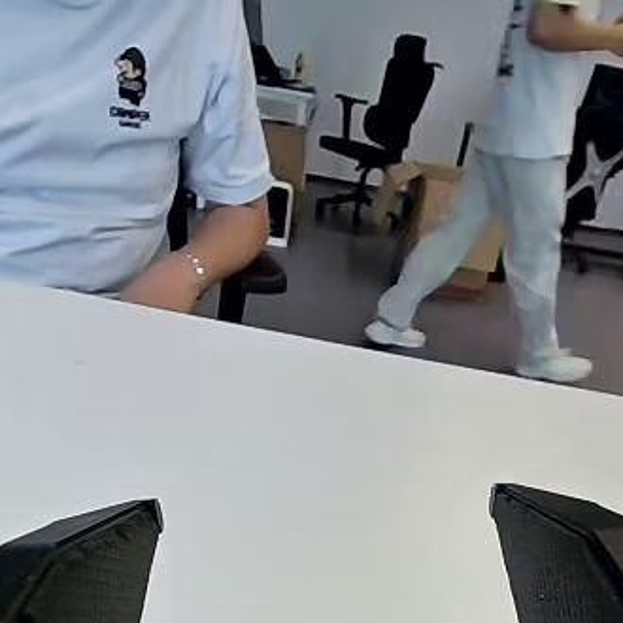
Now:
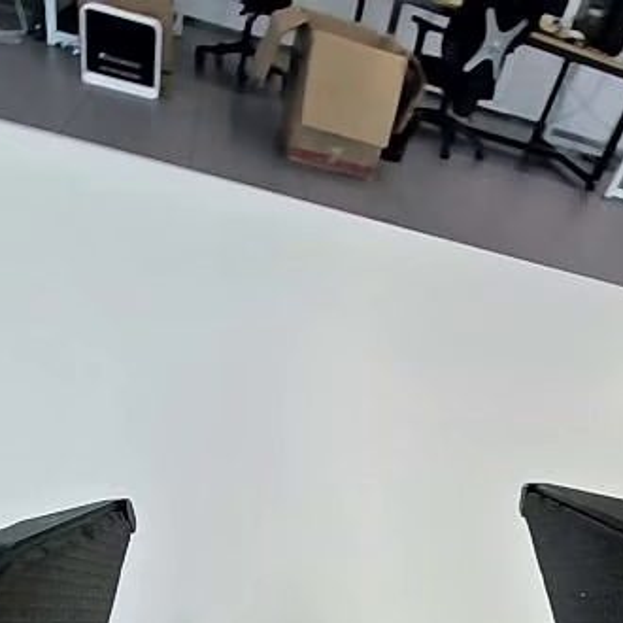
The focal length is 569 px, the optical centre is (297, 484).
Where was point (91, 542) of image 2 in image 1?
on the gripper
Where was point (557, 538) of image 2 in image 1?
on the gripper
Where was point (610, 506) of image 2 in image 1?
on the gripper
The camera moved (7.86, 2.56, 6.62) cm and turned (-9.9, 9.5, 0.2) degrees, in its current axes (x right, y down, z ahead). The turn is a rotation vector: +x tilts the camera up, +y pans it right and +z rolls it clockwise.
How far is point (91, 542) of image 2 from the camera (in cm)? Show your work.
In image 1: it moves with the camera, so can't triangulate
Estimated depth ≈ 8.8 cm
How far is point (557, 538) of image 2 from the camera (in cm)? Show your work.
In image 1: it moves with the camera, so can't triangulate
Estimated depth ≈ 9.0 cm
